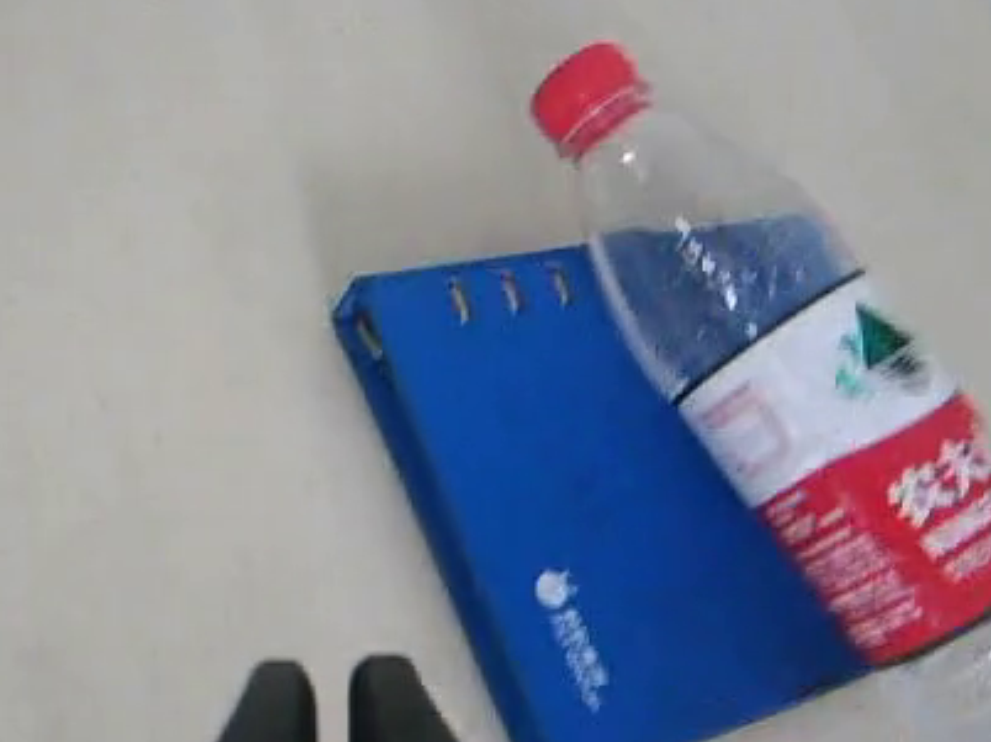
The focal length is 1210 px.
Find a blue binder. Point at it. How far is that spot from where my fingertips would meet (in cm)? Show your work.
Where the fingertips would meet: at (333, 740), depth ≈ 12.0 cm
Blue binder: at (642, 622), depth ≈ 33.0 cm
Ahead = object depth - fingertip depth = 33.0 - 12.0 = 21.0 cm
Right of the fingertips ≈ 8.3 cm
Down from the fingertips ≈ 2.4 cm
Distance = √(ahead² + right² + down²) = √(21.0² + 8.3² + 2.4²) = 22.7 cm
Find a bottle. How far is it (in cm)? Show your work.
Pixel: (937, 553)
Edge pixels: (726, 474), (907, 334)
Size in the image = √((907 - 726)² + (474 - 334)²) = 229 px
True size ≈ 5.6 cm
Depth = focal length × true size / size in the image = 1210 × 5.6 / 229 = 29.6 cm
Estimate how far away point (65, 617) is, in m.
0.30
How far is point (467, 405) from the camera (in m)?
0.35
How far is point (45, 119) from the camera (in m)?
0.39
